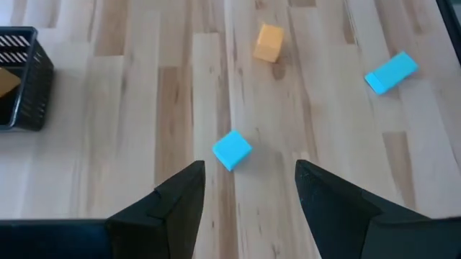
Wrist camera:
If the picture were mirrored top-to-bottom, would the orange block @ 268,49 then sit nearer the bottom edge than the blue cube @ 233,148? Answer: yes
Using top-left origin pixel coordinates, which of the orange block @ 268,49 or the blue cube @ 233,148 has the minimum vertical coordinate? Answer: the orange block
